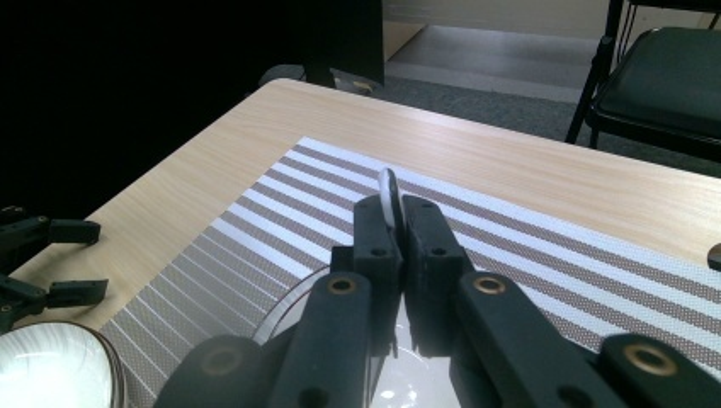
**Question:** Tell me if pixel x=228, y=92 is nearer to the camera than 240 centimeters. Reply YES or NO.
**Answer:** YES

